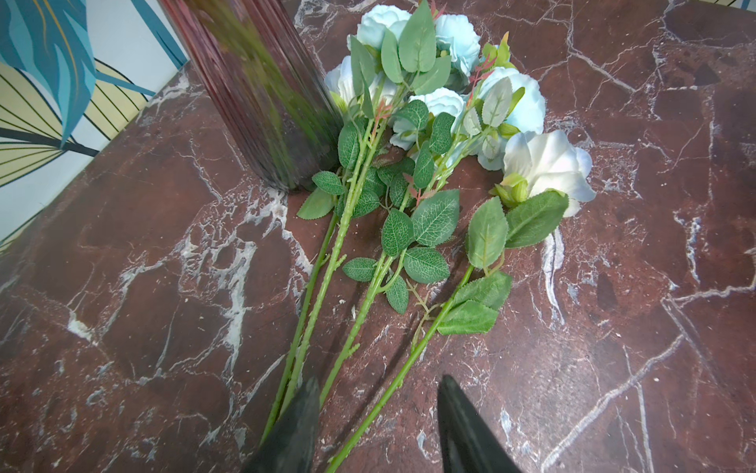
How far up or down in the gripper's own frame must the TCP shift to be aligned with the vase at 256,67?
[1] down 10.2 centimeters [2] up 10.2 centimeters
2
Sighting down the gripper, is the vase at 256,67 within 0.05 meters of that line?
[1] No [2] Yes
1
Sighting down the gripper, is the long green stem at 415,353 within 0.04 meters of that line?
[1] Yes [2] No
2
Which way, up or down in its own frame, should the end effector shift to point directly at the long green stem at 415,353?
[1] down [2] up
1
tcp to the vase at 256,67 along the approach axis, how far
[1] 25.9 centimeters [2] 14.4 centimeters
2
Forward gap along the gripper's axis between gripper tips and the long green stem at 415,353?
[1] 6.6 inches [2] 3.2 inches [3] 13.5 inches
2
